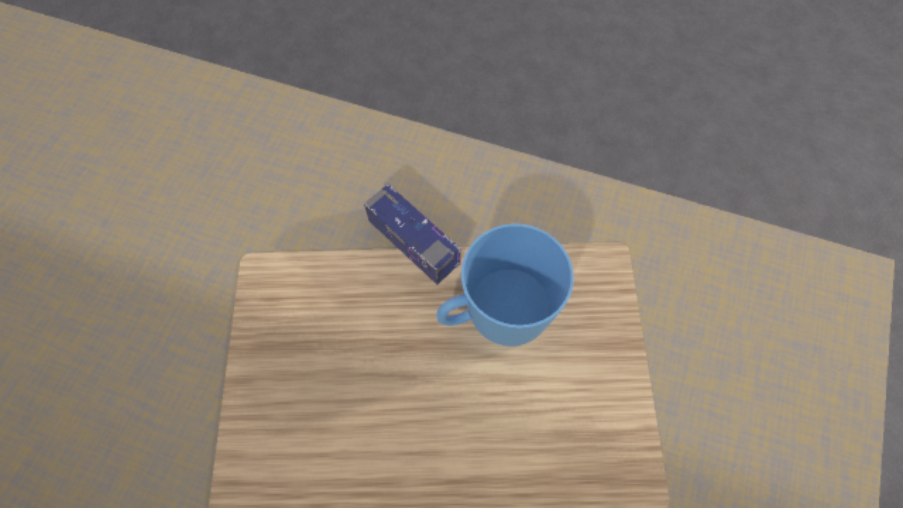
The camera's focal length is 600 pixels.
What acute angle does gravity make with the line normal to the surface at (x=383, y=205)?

0°

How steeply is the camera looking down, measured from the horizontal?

66°

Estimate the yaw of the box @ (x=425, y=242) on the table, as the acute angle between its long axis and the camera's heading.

43°

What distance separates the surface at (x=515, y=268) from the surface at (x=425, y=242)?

9.8 cm

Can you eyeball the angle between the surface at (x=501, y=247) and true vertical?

5°

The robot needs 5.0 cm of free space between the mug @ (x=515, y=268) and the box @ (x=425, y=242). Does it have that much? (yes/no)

no

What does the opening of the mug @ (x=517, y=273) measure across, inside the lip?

9.3 cm

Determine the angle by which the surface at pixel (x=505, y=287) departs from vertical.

90°

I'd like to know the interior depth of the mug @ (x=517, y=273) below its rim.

8.3 cm

